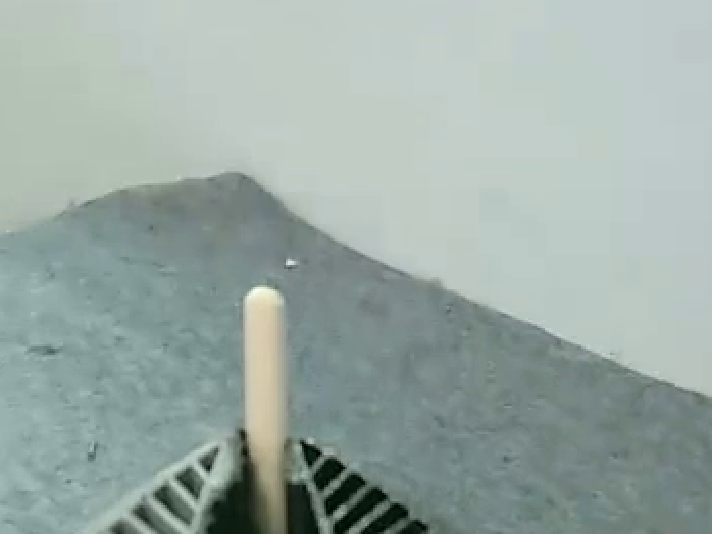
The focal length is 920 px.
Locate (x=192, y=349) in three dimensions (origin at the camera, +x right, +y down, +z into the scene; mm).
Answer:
(-84, 43, 472)

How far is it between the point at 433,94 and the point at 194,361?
0.700 feet

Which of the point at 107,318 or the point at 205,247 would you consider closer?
the point at 107,318

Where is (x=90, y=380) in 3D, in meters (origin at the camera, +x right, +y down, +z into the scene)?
(-0.126, 0.054, 0.434)

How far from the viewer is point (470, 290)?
0.567 m

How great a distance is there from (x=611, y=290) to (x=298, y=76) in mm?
236

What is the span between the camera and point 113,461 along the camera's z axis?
386mm

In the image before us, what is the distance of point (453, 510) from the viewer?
0.396 m

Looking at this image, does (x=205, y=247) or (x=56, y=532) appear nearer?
(x=56, y=532)

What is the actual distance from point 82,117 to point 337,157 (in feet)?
0.728

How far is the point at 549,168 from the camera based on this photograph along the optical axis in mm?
520

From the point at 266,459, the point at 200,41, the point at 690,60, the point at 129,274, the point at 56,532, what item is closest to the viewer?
the point at 266,459

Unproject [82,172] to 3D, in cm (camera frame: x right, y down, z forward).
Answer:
(-21.0, -7.3, 70.9)

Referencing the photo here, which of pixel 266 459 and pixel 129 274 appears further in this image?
pixel 129 274

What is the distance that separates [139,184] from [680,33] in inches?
15.47

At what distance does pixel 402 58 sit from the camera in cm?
55.1

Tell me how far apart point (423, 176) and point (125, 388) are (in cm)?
22.9

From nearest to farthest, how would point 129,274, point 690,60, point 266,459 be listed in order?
point 266,459
point 690,60
point 129,274

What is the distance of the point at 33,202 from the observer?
2.446 ft

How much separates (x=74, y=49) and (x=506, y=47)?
33.4 centimetres

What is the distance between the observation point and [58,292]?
497mm

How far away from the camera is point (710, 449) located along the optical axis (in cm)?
47.3

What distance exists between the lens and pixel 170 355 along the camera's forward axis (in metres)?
0.463
